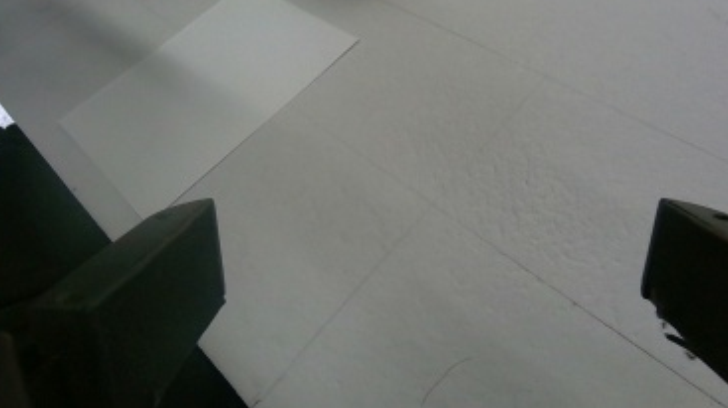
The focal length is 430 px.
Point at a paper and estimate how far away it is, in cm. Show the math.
Pixel: (209, 80)
Edges: (101, 171), (310, 16)
Size in pixels = sqrt((310 - 101)**2 + (171 - 16)**2) = 260 px
True size ~ 14.6 cm
Distance from the camera = focal length * true size / size in pixels = 430 * 14.6 / 260 = 24.1 cm
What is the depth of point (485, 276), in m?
0.17
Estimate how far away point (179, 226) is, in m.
0.07
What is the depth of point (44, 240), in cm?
20.9
